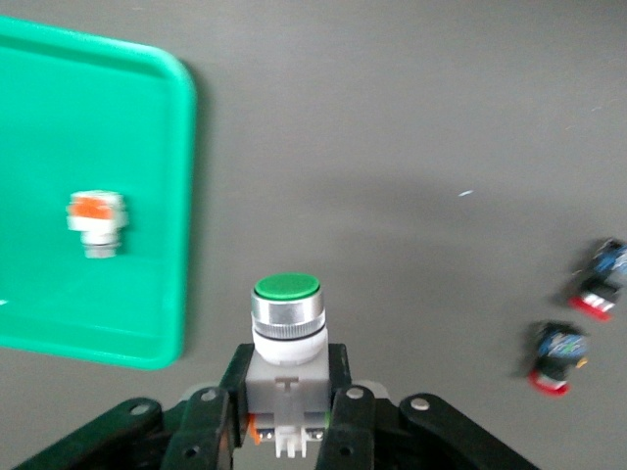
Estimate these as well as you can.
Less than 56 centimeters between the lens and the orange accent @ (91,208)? Yes.
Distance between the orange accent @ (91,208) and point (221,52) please 18.8 centimeters
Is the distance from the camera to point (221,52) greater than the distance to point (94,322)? No.
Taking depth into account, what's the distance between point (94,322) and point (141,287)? About 7.9 centimeters.
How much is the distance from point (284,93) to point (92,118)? Just about 18.2 centimeters.
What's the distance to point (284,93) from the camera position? Estimated at 34.1 centimeters.
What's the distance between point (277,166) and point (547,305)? That's roughly 32.4 centimeters.
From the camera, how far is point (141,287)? It's 41.5 centimeters away.
